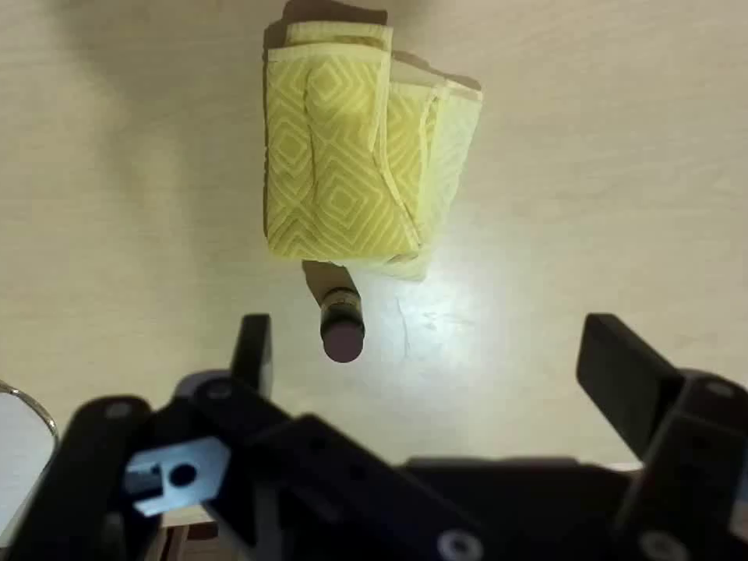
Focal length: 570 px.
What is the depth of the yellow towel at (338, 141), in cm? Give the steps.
Actual span ≈ 19.5 cm
Endpoints: (267, 129), (463, 163)
Span in pixels = sqrt((463 - 267)^2 + (163 - 129)^2) = 199 px
Distance = focal length * actual span / span in pixels = 570 * 19.5 / 199 = 55.9 cm
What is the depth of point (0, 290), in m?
0.649
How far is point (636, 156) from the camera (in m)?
0.581
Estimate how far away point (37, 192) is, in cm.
60.2
